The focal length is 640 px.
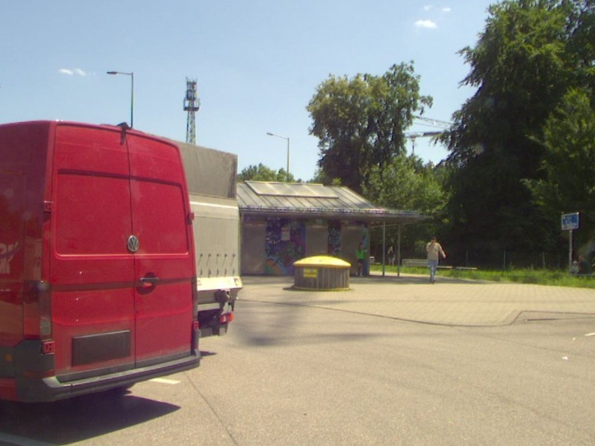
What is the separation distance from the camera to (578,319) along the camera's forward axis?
1454 cm

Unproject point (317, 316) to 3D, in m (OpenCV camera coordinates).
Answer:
(0.43, 2.07, 14.68)

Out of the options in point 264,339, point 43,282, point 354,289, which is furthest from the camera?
point 354,289

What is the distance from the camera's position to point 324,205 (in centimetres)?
2980

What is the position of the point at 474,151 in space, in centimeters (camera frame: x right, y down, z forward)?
(1371, -534, 5167)

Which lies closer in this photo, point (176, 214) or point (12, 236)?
point (12, 236)

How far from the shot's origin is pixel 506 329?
41.2 feet

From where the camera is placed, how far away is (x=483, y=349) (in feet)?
32.8

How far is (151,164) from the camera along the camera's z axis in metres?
5.72

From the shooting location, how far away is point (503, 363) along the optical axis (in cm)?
871

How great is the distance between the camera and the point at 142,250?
5.52 meters

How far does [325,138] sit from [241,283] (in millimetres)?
60560

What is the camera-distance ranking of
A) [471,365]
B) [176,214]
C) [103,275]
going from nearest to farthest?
[103,275], [176,214], [471,365]

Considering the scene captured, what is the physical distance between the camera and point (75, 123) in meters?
5.05

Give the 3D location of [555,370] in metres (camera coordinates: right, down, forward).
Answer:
(3.25, 1.80, 8.37)

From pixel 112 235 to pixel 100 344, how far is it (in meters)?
0.88

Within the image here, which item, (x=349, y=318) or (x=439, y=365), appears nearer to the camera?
(x=439, y=365)

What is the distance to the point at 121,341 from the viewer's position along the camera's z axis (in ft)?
17.3

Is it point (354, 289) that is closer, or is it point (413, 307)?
point (413, 307)

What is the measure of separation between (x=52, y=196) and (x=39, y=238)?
34cm

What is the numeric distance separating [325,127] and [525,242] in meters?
26.4

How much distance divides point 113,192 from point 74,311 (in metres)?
1.03

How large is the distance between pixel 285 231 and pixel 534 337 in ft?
61.7
